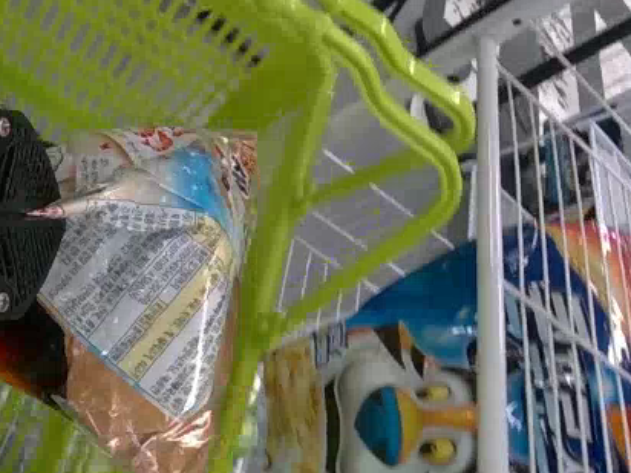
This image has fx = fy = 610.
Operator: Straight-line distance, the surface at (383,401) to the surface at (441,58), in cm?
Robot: About 24.8 centimeters
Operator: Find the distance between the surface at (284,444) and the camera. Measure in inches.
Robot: About 19.1 inches
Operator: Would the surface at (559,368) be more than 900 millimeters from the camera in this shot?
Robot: No
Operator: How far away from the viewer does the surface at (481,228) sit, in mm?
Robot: About 312 millimeters
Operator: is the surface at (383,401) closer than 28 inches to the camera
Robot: Yes
